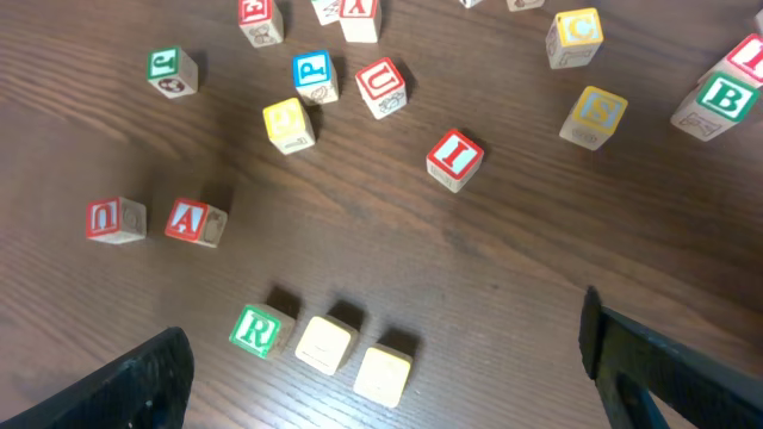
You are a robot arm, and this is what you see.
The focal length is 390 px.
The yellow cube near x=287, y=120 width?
about 3.4 centimeters
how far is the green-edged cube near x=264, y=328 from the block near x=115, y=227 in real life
about 15.1 centimeters
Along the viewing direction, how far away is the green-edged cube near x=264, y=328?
about 26.8 centimeters
